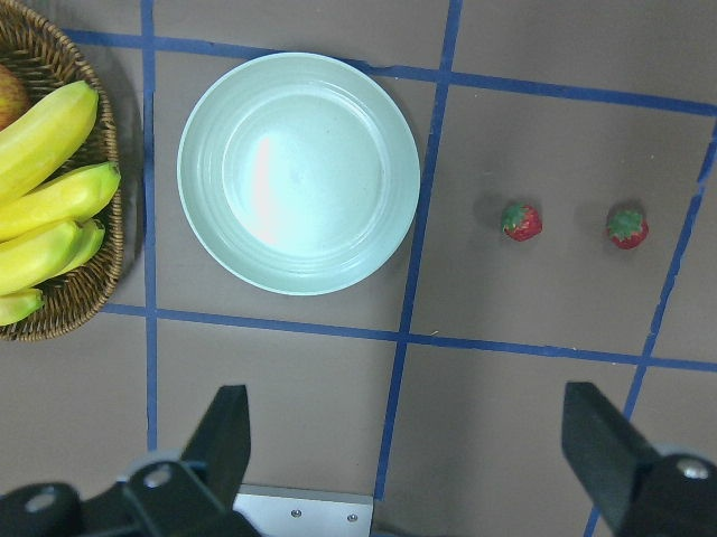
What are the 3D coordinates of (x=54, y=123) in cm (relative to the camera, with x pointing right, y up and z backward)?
(-22.1, 10.2, -36.9)

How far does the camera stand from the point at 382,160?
437mm

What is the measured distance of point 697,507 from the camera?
8.8 cm

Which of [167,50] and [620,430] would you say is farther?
[167,50]

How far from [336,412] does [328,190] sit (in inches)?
8.91

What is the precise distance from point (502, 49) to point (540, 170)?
0.342 feet

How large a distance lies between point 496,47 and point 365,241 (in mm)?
188

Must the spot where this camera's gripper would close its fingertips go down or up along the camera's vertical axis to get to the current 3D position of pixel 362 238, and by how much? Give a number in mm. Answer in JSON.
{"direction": "up", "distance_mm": 64}

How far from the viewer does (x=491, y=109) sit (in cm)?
43.1

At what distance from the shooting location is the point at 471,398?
0.523 metres

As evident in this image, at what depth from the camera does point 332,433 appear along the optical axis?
536 millimetres

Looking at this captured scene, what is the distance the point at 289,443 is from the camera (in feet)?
1.769

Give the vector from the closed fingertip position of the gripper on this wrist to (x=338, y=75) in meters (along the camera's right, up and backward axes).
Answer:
(-0.033, 0.188, -0.248)

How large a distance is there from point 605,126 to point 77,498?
453 mm

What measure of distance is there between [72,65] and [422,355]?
380mm

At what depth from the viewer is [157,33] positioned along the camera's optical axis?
41.1cm

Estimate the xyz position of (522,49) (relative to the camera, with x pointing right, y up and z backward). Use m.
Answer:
(0.123, 0.173, -0.416)

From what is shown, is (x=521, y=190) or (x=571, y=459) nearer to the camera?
(x=571, y=459)

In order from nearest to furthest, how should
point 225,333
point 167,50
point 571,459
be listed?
point 571,459 → point 167,50 → point 225,333

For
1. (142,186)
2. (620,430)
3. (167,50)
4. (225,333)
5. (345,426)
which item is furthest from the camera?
(345,426)

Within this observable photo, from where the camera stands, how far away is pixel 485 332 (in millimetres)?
499

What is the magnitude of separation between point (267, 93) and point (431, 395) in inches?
12.61

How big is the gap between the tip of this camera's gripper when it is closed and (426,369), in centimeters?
36.1

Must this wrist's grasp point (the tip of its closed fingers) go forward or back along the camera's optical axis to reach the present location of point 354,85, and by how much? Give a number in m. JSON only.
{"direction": "forward", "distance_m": 0.251}

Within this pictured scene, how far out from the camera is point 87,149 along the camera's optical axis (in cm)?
42.4

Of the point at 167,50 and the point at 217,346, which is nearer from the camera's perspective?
the point at 167,50

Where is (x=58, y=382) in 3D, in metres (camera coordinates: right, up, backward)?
(-0.303, -0.113, -0.514)
